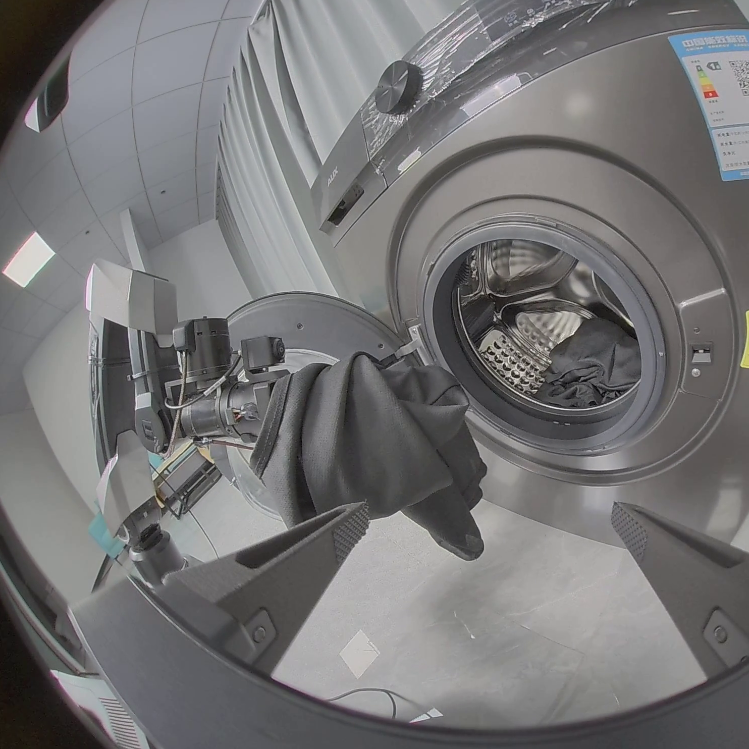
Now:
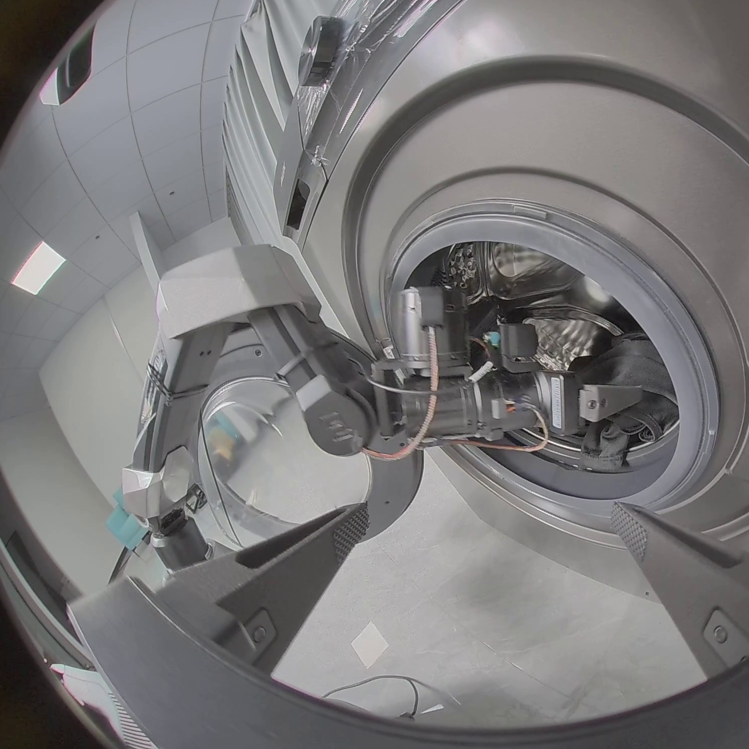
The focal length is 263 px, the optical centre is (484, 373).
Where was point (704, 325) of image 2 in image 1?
[646, 285]
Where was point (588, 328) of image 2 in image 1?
[572, 318]
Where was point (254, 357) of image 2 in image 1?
[293, 331]
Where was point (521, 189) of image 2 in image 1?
[540, 209]
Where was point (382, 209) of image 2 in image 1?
[433, 214]
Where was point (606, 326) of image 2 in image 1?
[587, 316]
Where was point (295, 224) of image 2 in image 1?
[335, 220]
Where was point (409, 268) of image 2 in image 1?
[450, 258]
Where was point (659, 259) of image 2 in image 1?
[618, 249]
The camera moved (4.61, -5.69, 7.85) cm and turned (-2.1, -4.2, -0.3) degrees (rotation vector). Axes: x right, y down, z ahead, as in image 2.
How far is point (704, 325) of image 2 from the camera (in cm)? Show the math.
In image 1: (646, 285)
Lens distortion: too large to triangulate
Estimated depth ~ 10.0 cm
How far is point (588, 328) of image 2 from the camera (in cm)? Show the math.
In image 1: (572, 318)
Lens distortion: small
With the camera's turn undone = (572, 318) rotated by (2.1, 4.2, 0.3) degrees = (595, 307)
Disparity in y = 307 - 328 = -21 px
Pixels from centre = 307 - 373 = -66 px
Depth = (focal length * move down - pixels from centre * move ahead) / disparity = (263 * (-5.69) - (-66) * 7.85) / (-21) = (-1496.47 - (-518.1)) / (-21) = -978.37 / (-21) = 46.6 cm
